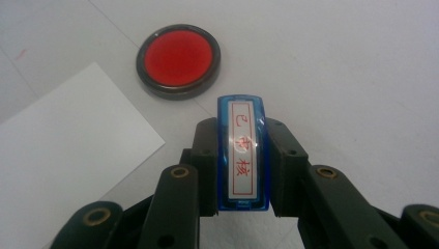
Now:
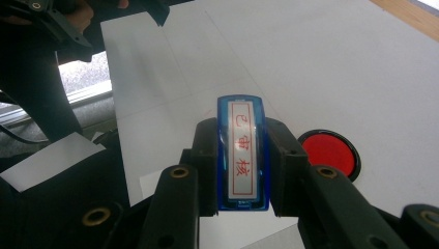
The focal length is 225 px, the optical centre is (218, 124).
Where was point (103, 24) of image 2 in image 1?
out of view
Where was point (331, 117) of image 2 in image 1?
[187, 11]
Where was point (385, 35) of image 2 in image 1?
out of view
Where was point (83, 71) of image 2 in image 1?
out of view
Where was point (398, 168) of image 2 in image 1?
[267, 46]
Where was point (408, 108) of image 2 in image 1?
out of view
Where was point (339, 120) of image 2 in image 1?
[196, 12]
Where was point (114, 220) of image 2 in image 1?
on the gripper
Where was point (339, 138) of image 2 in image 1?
[191, 30]
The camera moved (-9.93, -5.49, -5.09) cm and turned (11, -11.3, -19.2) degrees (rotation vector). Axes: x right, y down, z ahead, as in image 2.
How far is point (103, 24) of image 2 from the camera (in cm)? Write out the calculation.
Match in image 1: out of view, so can't triangulate
Depth by eye ≈ 43.3 cm
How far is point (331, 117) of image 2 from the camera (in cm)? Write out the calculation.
Match in image 1: (187, 11)
Lens distortion: small
Without the rotation = (187, 11) rotated by (-11, 11.3, 19.2) degrees = (261, 63)
Shift in x = 261 - 331 = -70 px
Pixels from centre = 261 - 218 = 43 px
Depth = (focal length × move right - pixels from centre × move ahead) / shift = (225 × (-9.93) - 43 × (-5.09)) / (-70) = (-2234.25 - (-218.87)) / (-70) = -2015.38 / (-70) = 28.8 cm
